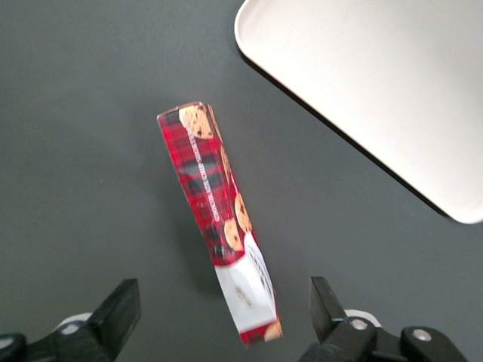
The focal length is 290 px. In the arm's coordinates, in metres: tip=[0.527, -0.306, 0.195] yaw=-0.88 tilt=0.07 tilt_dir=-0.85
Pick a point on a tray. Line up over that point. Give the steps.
Tray: at (389, 69)
Where the gripper would land: (221, 228)
Gap right in the picture ~ 0.191 m
Gap up in the picture ~ 0.150 m
Picture right, in the arm's axes = (cos(yaw), sin(yaw)) = (cos(-0.88), sin(-0.88)) = (0.637, -0.771)
Picture up, in the arm's axes = (-sin(yaw), cos(yaw)) = (0.771, 0.637)
Move = gap right * picture right + gap up * picture up = 0.191 * (0.637, -0.771) + 0.150 * (0.771, 0.637) = (0.237, -0.052) m
New position = tip + move = (0.527, -0.306) + (0.237, -0.052) = (0.764, -0.358) m
Length of the move = sqrt(0.237**2 + (-0.052)**2) = 0.243 m
Lined up to begin with (within 0.02 m)? 0.243 >= 0.02, so no
